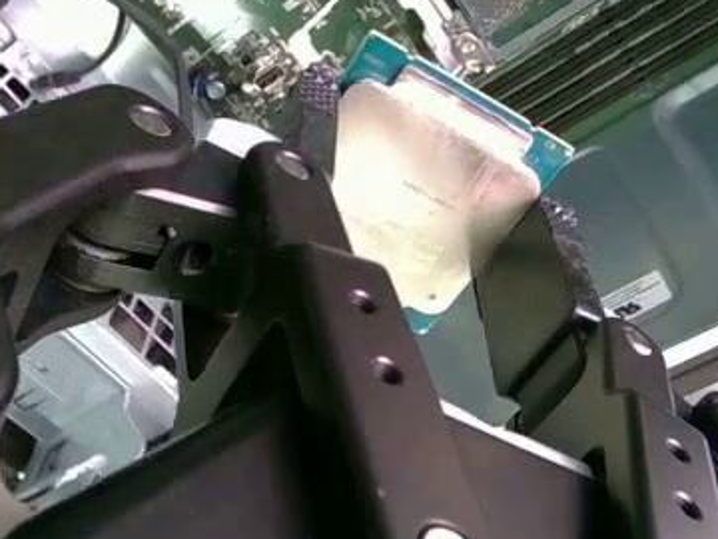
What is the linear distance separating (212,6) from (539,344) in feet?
0.79

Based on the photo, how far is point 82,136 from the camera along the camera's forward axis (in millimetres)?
95

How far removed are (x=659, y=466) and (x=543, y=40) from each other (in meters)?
0.27

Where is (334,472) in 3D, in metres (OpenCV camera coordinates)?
(-0.002, 0.018, 0.070)

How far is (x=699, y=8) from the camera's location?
0.31 m

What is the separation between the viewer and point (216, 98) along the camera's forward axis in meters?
0.34

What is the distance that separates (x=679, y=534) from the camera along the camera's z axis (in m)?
0.08

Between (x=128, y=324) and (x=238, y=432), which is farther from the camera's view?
(x=128, y=324)

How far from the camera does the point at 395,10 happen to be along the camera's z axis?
319mm

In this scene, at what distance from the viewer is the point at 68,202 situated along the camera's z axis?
0.09 meters

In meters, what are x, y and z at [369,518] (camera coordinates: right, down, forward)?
(0.001, 0.020, 0.064)

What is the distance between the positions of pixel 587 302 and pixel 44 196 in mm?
84

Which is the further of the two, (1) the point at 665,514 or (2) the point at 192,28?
(2) the point at 192,28

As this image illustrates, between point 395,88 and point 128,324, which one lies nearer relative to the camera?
point 395,88

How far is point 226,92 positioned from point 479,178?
0.718 feet

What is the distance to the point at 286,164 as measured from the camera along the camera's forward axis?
110 mm

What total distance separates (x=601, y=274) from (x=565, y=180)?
0.07 m

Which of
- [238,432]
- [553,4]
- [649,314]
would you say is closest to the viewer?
[238,432]

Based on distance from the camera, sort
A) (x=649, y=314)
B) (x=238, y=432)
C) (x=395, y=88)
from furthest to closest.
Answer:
(x=649, y=314) > (x=395, y=88) > (x=238, y=432)

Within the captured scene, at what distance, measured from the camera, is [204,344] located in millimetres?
107

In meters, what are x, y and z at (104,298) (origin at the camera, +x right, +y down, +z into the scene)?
(-0.032, 0.004, 0.101)

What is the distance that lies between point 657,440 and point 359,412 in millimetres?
42

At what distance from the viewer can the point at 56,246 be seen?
9.8 centimetres
